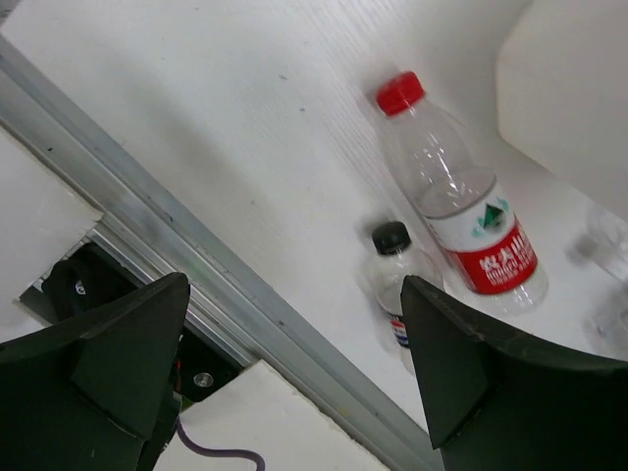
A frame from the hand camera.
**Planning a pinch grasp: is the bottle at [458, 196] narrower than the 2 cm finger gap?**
no

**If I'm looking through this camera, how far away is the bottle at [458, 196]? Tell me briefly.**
The bottle at [458, 196] sits about 28.7 cm away.

